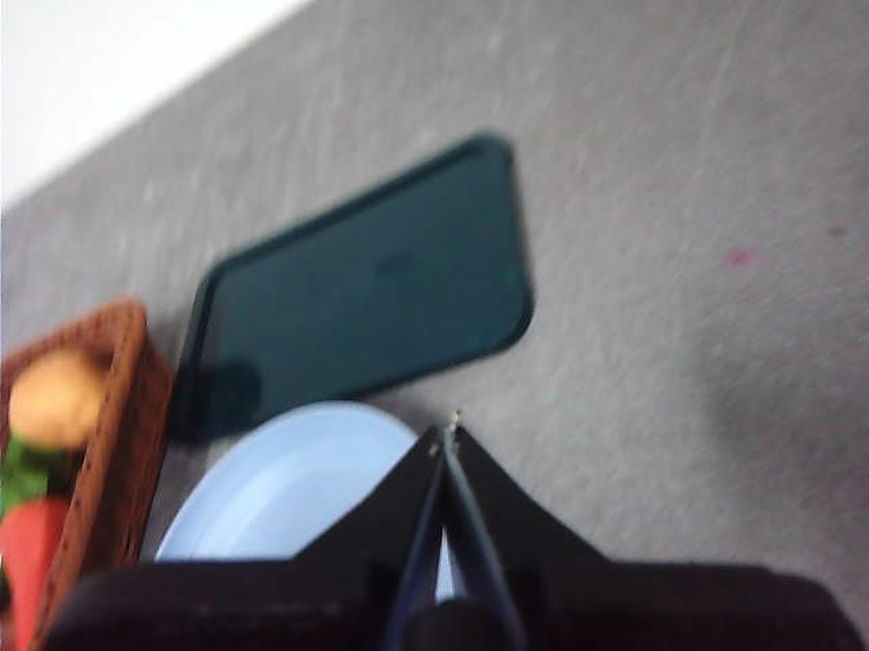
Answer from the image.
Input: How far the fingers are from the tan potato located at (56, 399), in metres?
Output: 0.365 metres.
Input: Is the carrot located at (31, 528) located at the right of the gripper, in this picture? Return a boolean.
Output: False
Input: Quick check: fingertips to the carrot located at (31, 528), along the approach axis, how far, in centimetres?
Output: 19.8 centimetres.
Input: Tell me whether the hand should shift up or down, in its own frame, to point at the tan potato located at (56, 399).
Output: Down.
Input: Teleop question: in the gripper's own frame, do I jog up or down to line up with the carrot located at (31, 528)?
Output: Down.
